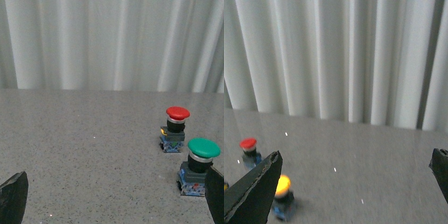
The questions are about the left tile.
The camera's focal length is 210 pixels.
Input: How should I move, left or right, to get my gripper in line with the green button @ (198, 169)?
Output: right
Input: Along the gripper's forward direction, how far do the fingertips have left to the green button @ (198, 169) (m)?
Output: 0.133
